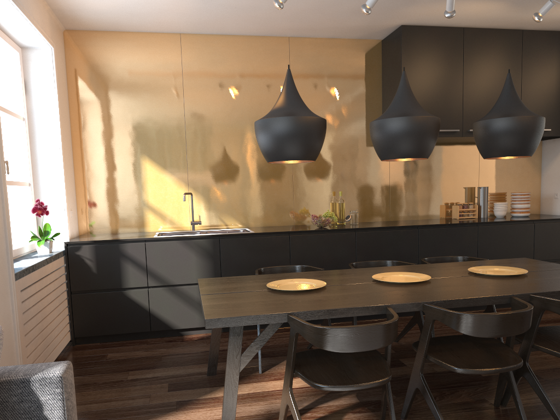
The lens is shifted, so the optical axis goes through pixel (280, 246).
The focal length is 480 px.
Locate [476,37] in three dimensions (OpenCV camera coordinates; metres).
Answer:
(1.93, -2.05, 4.76)

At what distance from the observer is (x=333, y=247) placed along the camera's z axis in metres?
4.45

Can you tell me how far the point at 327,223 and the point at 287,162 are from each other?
173 cm

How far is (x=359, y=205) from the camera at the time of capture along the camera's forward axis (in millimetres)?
5197

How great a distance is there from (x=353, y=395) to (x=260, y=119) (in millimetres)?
1717

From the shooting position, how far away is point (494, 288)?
105 inches

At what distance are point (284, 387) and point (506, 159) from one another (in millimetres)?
4362

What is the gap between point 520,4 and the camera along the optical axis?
4189 mm

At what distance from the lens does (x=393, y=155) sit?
2.80m

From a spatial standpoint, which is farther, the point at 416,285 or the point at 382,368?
the point at 416,285

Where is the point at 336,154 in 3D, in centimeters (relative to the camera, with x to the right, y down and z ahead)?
(60, -97, 509)

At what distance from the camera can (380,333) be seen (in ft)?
6.81

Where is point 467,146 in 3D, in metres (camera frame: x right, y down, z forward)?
(2.08, -1.11, 5.37)

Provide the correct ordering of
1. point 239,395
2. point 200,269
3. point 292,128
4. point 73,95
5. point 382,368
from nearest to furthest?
point 382,368
point 292,128
point 239,395
point 200,269
point 73,95

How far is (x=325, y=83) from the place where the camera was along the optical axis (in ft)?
16.4

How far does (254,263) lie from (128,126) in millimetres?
1824

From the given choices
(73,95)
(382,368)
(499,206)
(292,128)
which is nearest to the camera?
(382,368)

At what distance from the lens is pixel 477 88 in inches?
190

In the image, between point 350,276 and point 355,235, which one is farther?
point 355,235

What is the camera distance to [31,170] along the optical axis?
13.3ft

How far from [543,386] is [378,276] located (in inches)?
47.6

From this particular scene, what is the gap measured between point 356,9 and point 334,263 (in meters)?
2.23

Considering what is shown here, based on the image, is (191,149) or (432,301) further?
(191,149)
